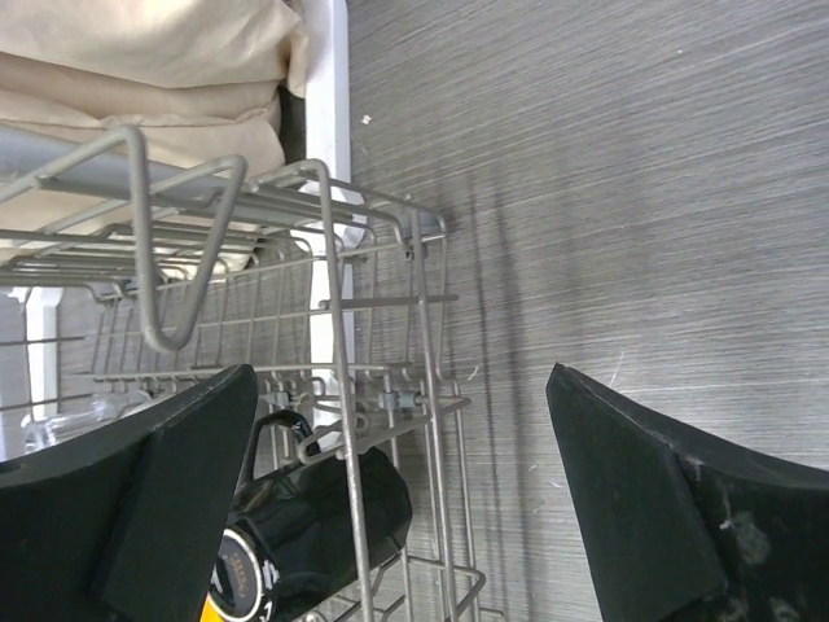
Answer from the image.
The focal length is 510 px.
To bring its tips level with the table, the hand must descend 197 mm.
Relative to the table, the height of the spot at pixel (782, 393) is 0 mm.
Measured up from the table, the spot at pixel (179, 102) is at 126 mm.
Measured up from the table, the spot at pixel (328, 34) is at 19 mm.
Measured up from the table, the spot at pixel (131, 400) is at 54 mm.
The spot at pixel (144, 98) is 148 mm above the table.
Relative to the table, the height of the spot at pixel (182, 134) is 128 mm.
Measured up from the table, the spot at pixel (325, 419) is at 41 mm.
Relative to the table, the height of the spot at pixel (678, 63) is 0 mm.
